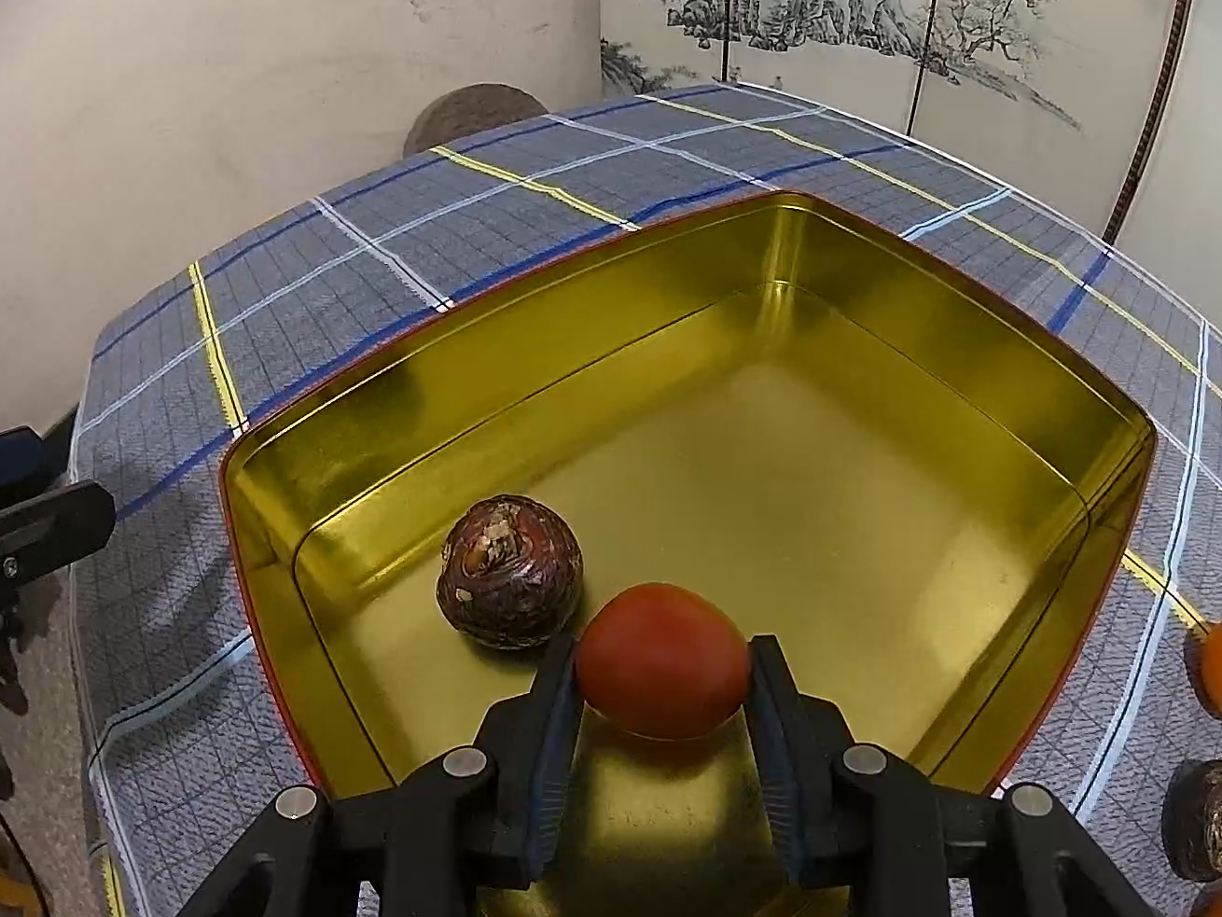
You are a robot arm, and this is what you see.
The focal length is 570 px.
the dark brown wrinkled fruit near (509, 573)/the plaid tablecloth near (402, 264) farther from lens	plaid tablecloth
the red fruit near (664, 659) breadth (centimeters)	3.3
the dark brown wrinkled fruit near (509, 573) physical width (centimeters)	3.6
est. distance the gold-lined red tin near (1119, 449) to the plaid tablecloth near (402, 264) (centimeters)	33.4
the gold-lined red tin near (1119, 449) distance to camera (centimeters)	14.9
